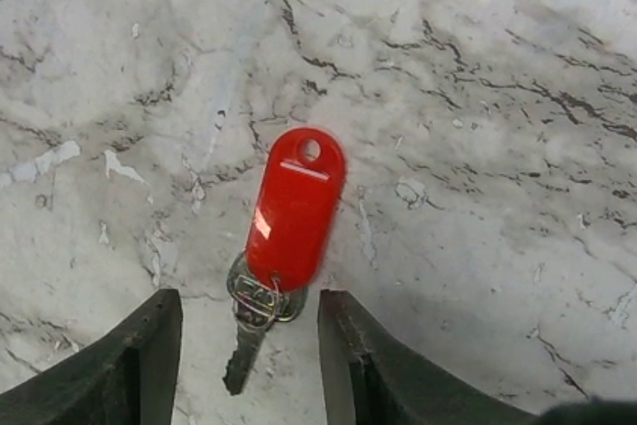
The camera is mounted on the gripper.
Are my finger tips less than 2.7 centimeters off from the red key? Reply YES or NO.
NO
